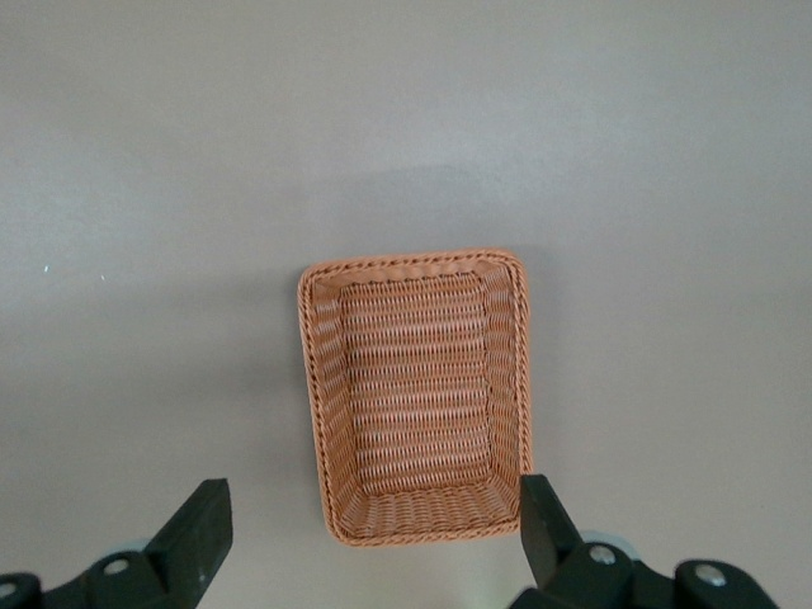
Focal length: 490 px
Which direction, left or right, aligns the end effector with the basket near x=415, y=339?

Right

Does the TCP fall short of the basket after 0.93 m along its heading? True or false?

False

